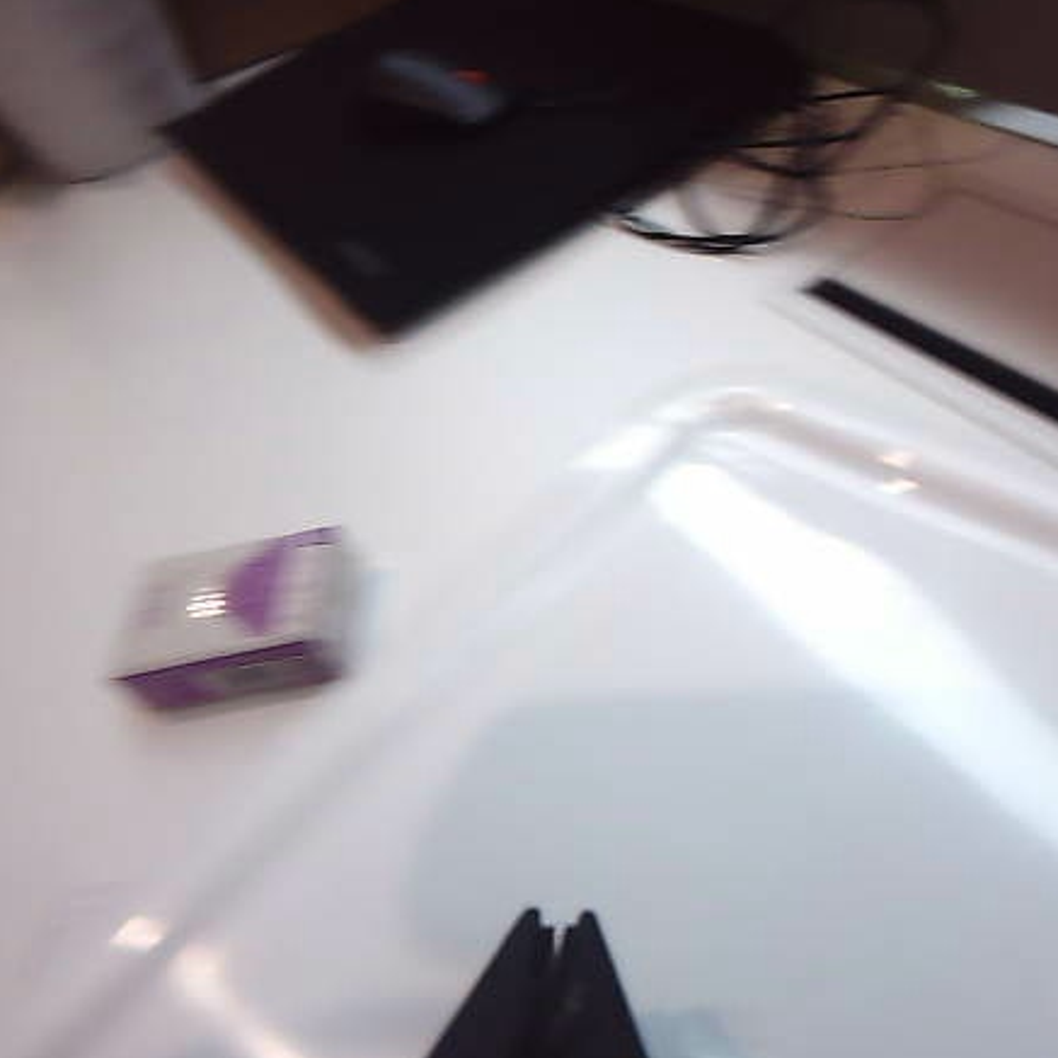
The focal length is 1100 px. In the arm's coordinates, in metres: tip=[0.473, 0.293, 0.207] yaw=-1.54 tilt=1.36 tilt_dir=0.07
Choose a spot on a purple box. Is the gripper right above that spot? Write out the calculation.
Purple box: pixel (240, 618)
Where the gripper would land: below the image
Gap right in the image ≈ -0.169 m
Gap up in the image ≈ 0.196 m
Image right, in the arm's axes = (cos(yaw), sin(yaw)) = (cos(-1.54), sin(-1.54)) = (0.031, -1.000)
Image up, in the arm's axes = (-sin(yaw), cos(yaw)) = (1.000, 0.031)
Move = gap right × image right + gap up × image up = -0.169 × (0.031, -1.000) + 0.196 × (1.000, 0.031) = (0.191, 0.175) m
Target = tip + move = (0.473, 0.293) + (0.191, 0.175) = (0.664, 0.468) m
Distance to move = √(0.191² + 0.175²) = 0.259 m
Lined up (within 0.02 m)? 0.259 ≥ 0.02, so no
